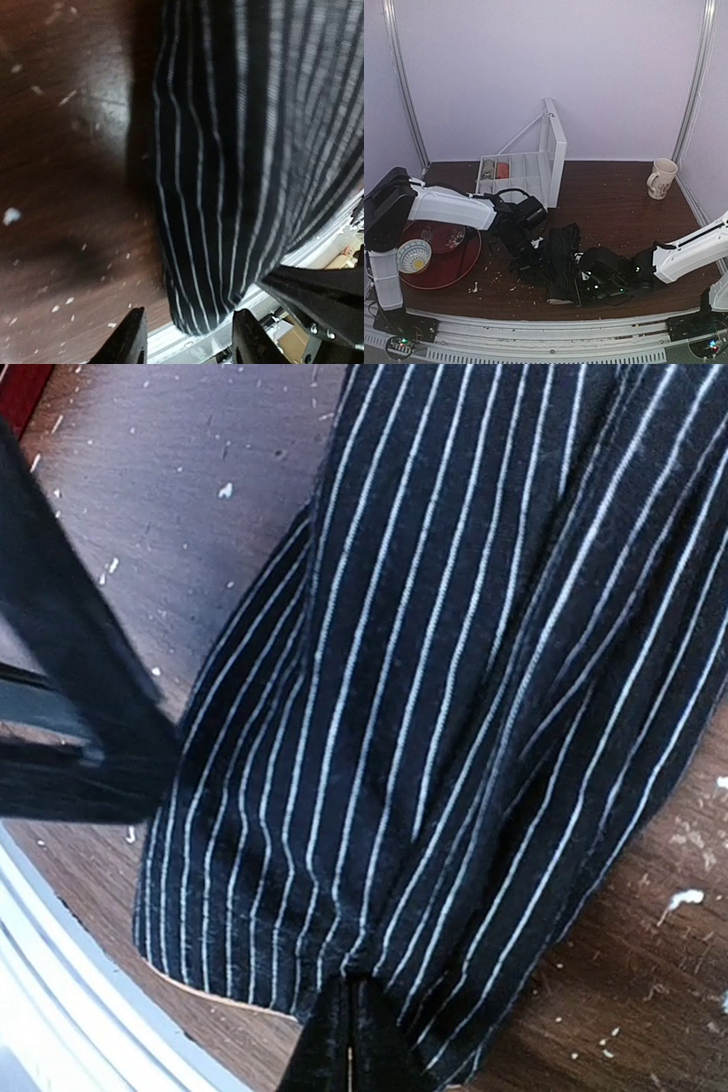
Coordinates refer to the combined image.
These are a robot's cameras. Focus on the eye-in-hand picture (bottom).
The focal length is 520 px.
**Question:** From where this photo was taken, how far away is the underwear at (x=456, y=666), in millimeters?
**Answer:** 87 mm.

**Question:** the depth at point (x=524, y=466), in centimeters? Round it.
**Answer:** 8 cm.

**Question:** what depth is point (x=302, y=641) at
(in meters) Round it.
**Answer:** 0.10 m.

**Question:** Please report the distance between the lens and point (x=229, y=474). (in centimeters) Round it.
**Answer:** 13 cm.

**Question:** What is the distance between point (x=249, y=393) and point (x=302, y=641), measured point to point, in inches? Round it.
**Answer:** 3 in.

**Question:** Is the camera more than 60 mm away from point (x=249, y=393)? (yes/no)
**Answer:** Yes.

